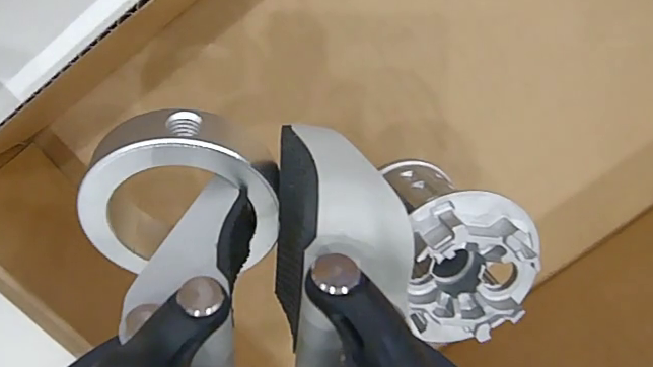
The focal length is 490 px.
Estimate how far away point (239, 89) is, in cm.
19.8
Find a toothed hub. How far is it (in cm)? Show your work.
Position in the image: (470, 263)
Endpoints: (456, 189), (485, 341)
Size in the image = √((485 - 456)² + (341 - 189)²) = 155 px
Physical size ≈ 5.8 cm
Distance from the camera = focal length × physical size / size in the image = 490 × 5.8 / 155 = 18.3 cm
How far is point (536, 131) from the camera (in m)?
0.211
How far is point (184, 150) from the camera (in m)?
0.112
